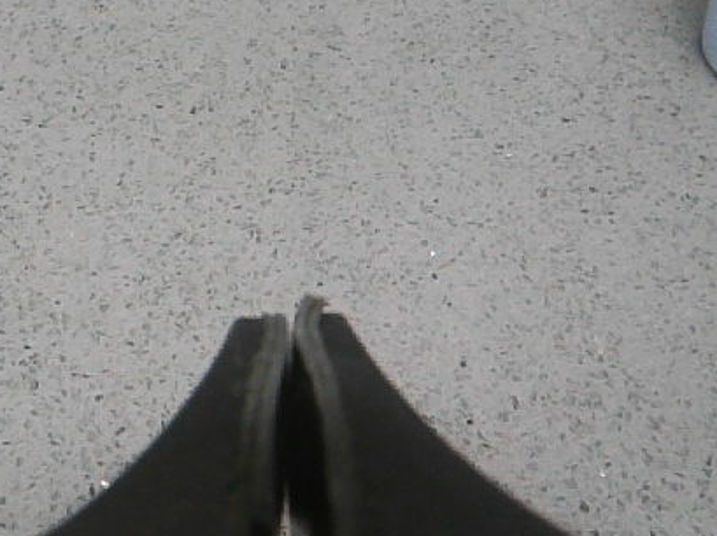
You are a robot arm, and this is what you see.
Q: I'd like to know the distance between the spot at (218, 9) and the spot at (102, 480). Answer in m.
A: Roughly 0.204 metres.
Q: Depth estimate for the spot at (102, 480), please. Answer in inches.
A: About 10.4 inches from the camera.
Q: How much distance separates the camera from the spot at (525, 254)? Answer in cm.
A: Estimated at 31.9 centimetres.
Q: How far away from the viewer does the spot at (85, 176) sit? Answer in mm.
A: I'd estimate 317 millimetres.
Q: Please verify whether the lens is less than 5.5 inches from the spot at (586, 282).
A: no
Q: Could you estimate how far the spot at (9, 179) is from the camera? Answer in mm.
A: 312 millimetres or so.
